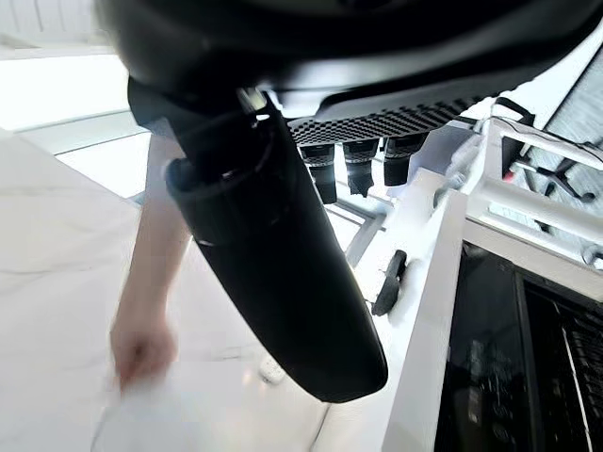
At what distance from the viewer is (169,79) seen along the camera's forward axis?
4.8cm

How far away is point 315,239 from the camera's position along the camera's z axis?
0.068 metres

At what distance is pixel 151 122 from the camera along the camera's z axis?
0.179 feet

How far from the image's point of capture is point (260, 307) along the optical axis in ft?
0.233

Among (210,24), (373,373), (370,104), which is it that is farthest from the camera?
(373,373)

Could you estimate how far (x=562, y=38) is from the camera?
0.148 feet

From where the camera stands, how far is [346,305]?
0.248ft

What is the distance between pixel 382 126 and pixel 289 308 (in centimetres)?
5.8

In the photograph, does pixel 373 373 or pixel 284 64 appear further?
pixel 373 373

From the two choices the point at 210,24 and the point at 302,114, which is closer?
the point at 210,24

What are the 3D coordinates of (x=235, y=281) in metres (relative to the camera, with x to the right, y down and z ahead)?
(-0.016, 0.011, 0.069)

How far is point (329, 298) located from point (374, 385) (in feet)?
0.128

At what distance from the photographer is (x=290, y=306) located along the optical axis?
7.1 centimetres

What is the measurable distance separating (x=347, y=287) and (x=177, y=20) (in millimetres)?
64

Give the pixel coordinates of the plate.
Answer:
[189, 418]

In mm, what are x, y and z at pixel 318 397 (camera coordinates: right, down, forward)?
(5, 51, 91)

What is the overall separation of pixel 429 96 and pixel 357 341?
0.063 metres

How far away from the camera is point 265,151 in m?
0.057
